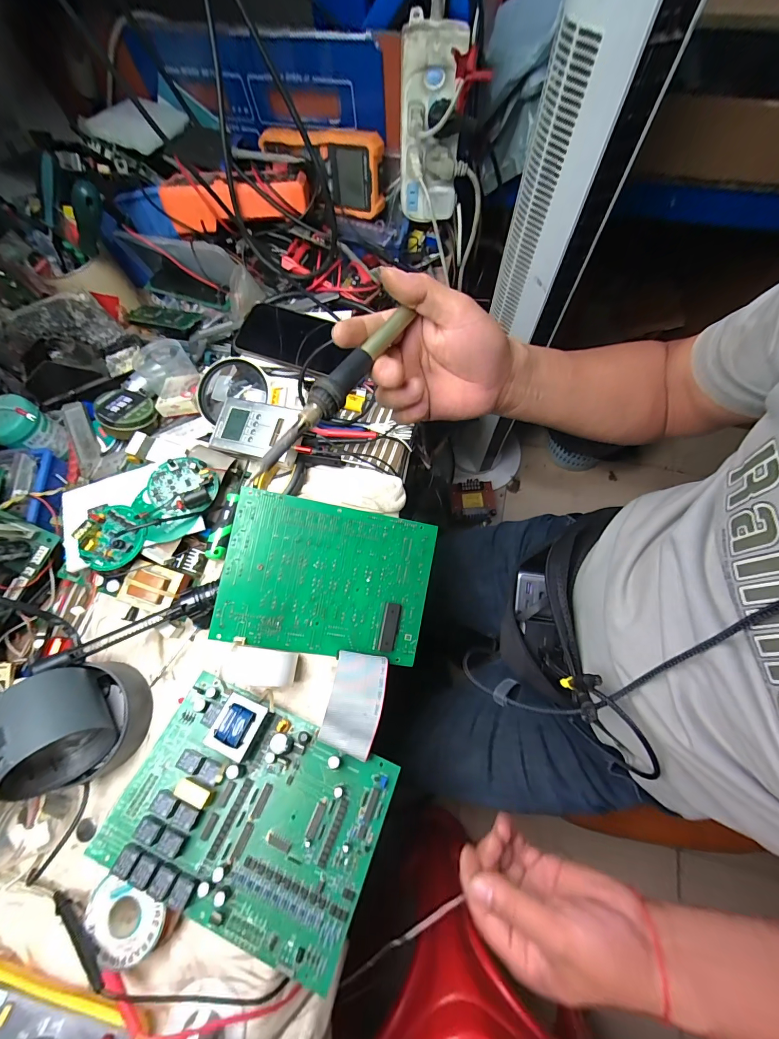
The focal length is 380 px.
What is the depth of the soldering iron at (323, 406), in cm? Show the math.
Edges: (401, 307), (254, 484)
Physical span parallel to the image plane ≈ 15.3 cm
Span in the image = sqrt((401 - 254)^2 + (484 - 307)^2) = 230 px
Depth = focal length * physical span / span in the image = 380 * 15.3 / 230 = 25.3 cm
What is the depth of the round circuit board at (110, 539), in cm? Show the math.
Edges: (73, 535), (145, 535)
Physical span parallel to the image plane ≈ 7.8 cm
Span in the image = 145 - 73 = 72 px
Depth = focal length * physical span / span in the image = 380 * 7.8 / 72 = 41.2 cm
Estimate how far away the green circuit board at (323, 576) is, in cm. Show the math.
Edges: (223, 562), (424, 603)
Physical span parallel to the image plane ≈ 22.3 cm
Span in the image = sqrt((424 - 223)^2 + (603 - 562)^2) = 205 px
Depth = focal length * physical span / span in the image = 380 * 22.3 / 205 = 41.3 cm
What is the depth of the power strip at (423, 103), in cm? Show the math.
Edges: (436, 19), (432, 222)
Physical span parallel to the image plane ≈ 25.9 cm
Span in the image = sqrt((436 - 432)^2 + (222 - 19)^2) = 203 px
Depth = focal length * physical span / span in the image = 380 * 25.9 / 203 = 48.5 cm
